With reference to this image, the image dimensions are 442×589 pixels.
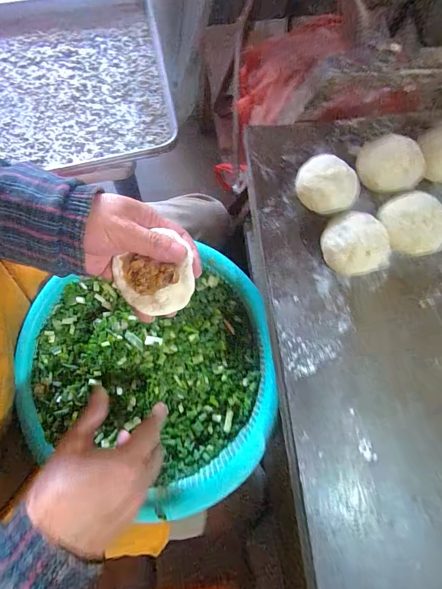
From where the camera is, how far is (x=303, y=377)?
13.01 inches

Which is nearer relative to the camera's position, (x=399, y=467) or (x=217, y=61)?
(x=399, y=467)

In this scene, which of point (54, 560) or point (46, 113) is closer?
point (54, 560)

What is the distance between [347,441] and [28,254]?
322 millimetres

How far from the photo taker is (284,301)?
13.12 inches

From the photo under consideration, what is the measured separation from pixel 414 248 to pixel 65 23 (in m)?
0.82

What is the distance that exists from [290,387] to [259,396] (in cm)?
6.6

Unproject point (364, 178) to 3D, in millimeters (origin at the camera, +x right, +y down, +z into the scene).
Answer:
(141, -120, 342)

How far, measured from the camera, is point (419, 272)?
0.36 meters

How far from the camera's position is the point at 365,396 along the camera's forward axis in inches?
13.23

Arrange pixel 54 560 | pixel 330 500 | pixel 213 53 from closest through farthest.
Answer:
pixel 54 560, pixel 330 500, pixel 213 53

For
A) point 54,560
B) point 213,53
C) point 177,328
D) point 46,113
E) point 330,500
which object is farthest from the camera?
point 213,53

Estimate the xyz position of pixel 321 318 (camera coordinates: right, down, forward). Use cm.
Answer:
(9.3, 1.9, 33.8)

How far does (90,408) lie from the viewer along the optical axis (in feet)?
1.00

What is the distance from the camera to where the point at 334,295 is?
1.121 ft

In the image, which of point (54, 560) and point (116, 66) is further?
point (116, 66)

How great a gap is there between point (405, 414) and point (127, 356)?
277 mm

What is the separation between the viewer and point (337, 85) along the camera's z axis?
330 millimetres

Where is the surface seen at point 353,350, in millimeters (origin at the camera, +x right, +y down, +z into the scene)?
(119, 48, 338)

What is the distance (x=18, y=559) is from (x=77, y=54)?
0.82 meters

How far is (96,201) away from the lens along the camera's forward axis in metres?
0.25

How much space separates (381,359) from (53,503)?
300 millimetres

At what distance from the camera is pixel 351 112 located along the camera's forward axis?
1.210 feet
